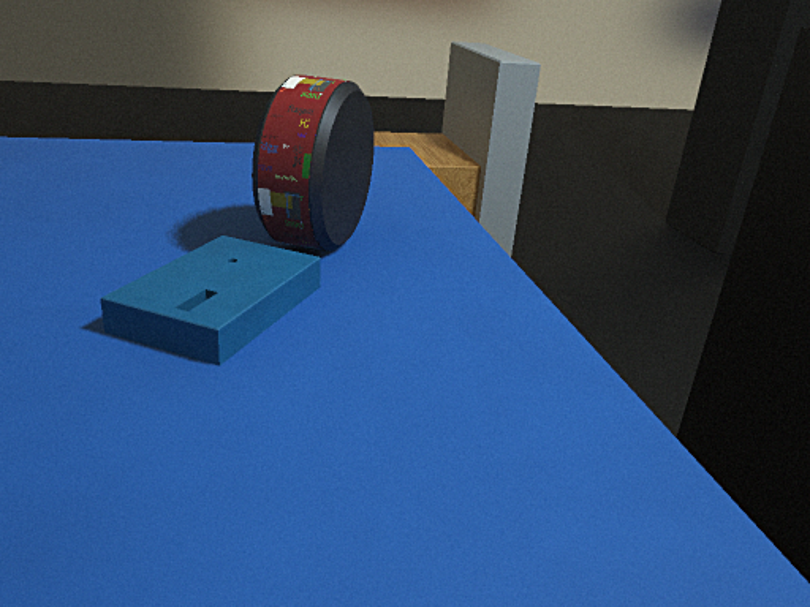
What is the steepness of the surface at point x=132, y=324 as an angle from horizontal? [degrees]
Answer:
90
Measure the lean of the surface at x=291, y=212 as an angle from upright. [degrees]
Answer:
18
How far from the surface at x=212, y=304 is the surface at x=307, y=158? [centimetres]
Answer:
8.5
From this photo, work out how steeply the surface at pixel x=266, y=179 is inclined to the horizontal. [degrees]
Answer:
88
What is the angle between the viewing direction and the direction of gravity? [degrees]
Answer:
64
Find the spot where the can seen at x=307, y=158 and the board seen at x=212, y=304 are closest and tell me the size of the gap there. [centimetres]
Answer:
1.4
